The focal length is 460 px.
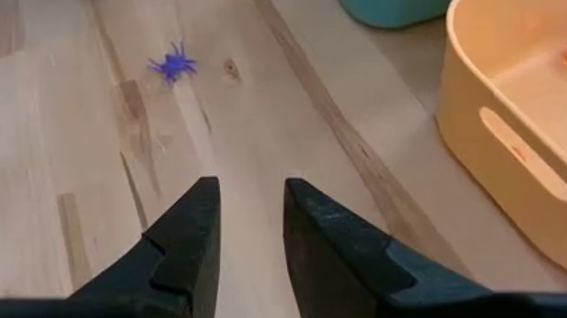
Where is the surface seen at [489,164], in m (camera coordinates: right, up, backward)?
(0.095, -0.002, -0.234)

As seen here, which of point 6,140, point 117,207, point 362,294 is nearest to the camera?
point 362,294

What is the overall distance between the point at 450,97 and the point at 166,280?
20.0cm

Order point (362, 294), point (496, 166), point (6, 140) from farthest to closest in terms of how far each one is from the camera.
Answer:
point (6, 140), point (496, 166), point (362, 294)

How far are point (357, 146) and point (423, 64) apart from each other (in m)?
0.072

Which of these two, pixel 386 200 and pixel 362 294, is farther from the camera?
pixel 386 200

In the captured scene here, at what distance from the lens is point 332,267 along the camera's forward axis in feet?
0.258

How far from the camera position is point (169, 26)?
317 mm

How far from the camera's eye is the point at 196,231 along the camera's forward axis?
77 mm

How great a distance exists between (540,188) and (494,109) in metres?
0.038

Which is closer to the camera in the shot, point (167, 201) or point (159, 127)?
point (167, 201)

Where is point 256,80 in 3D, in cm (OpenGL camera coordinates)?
(-1.8, 5.0, -29.4)

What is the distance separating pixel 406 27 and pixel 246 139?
130 mm

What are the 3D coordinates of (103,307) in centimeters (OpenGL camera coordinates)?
(-1.3, -1.1, -3.4)

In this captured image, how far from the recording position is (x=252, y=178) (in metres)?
0.264

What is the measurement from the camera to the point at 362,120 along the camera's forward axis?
0.918 ft

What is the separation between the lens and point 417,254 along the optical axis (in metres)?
0.075

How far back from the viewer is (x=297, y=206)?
0.093 metres

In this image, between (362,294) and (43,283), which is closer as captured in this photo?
(362,294)

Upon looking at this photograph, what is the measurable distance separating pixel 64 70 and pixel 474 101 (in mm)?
252

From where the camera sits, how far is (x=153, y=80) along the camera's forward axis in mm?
296

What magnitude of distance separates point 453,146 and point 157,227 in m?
0.212

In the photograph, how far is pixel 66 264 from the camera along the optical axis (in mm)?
241
